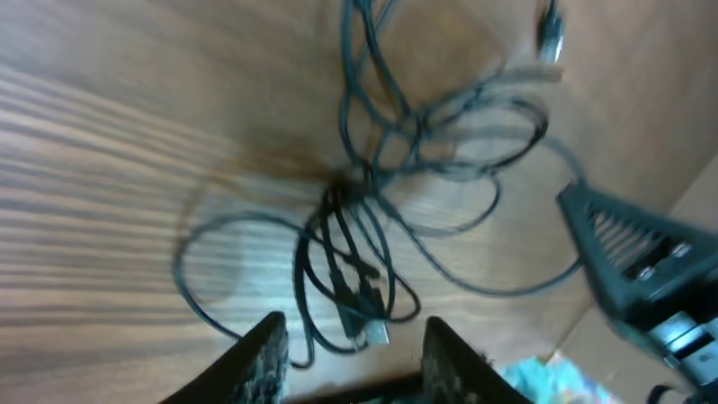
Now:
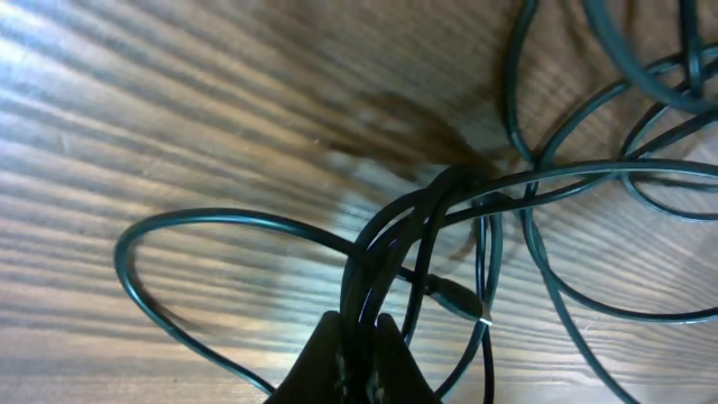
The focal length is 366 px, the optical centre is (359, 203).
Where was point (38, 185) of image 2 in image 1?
[121, 227]
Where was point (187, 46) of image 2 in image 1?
[199, 147]
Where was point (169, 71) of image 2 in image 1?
[190, 159]
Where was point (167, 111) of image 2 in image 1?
[188, 177]
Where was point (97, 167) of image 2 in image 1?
[151, 212]
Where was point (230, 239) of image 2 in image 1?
[219, 242]
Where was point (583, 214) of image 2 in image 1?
[416, 195]
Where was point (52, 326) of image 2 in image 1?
[112, 320]
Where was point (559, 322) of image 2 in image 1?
[431, 270]
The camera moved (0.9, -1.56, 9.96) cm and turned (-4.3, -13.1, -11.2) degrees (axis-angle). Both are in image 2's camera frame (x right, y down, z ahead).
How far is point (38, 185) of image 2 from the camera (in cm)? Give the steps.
Match in image 1: (121, 227)
Lens distortion: small
Without the rotation = (121, 227) rotated by (4.3, 13.1, 11.2) degrees = (228, 164)
Disparity in x = 228 - 38 = 190 px
Pixels from centre = 228 - 359 = -131 px
Depth = (focal length × move right - pixels from centre × move ahead) / disparity = (366 × 0.9 - (-131) × 9.96) / 190 = (329.4 - (-1304.76)) / 190 = 1634.16 / 190 = 8.6 cm
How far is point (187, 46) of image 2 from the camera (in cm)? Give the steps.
Match in image 1: (199, 147)
Lens distortion: small
Without the rotation = (199, 147) rotated by (4.3, 13.1, 11.2) degrees = (304, 102)
Disparity in x = 304 - 187 = 117 px
Pixels from centre = 304 - 359 = -55 px
Depth = (focal length × move right - pixels from centre × move ahead) / disparity = (366 × 0.9 - (-55) × 9.96) / 117 = (329.4 - (-547.8)) / 117 = 877.2 / 117 = 7.5 cm
